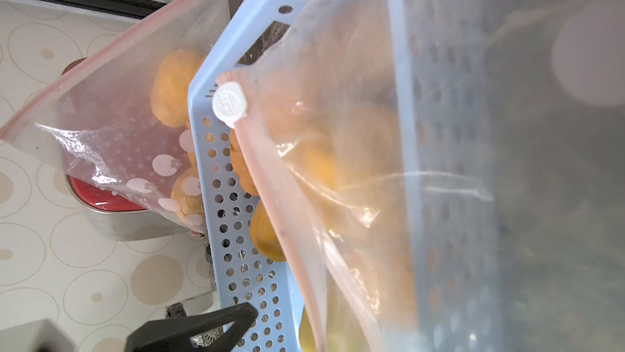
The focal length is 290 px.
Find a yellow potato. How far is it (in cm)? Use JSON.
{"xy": [181, 64], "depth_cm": 32.9}
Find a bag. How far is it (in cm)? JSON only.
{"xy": [104, 124], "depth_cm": 28.7}
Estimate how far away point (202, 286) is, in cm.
71.0
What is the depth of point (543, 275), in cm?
13.9
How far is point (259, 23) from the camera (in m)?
0.166
